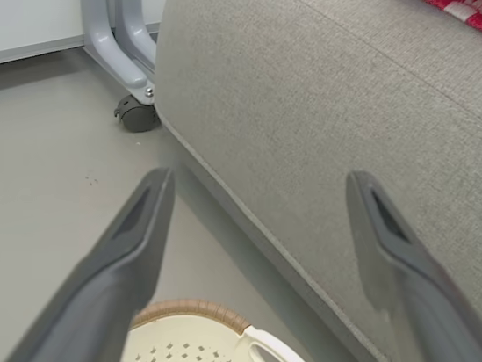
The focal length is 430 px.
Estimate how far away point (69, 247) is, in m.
0.518
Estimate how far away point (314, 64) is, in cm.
34.1
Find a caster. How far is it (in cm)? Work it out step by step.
Location: (136, 115)
Opposite edges: (117, 107), (156, 126)
Size in pixels = √((156 - 117)² + (126 - 107)²) = 43 px
Real size ≈ 6.9 cm
Depth = focal length × real size / size in pixels = 430 × 6.9 / 43 = 69.0 cm
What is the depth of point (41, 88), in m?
0.726
